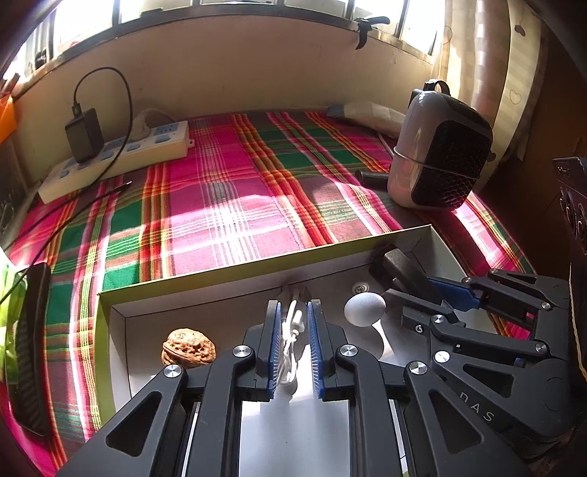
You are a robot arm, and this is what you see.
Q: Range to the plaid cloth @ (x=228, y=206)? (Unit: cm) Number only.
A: 19.3
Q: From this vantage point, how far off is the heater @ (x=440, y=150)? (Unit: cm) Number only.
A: 15.9
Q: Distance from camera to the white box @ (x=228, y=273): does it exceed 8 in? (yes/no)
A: No.
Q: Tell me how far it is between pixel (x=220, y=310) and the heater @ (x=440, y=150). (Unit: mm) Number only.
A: 222
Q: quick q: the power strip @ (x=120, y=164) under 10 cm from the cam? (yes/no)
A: No.
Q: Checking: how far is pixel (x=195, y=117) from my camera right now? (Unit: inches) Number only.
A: 12.6
